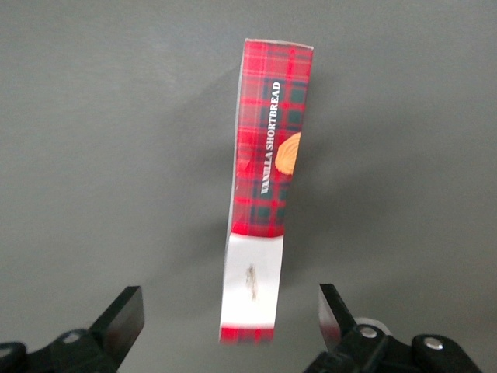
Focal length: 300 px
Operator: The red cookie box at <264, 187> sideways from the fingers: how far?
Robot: From here, 2 cm right.
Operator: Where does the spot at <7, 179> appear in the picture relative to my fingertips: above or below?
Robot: The spot at <7, 179> appears above the fingertips in the picture.
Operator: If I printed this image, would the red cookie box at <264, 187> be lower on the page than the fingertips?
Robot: No.
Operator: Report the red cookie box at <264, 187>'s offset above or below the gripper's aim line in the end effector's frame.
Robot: You'd move 5 cm up.
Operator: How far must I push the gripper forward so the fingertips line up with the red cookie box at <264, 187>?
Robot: Looks like 4 cm.
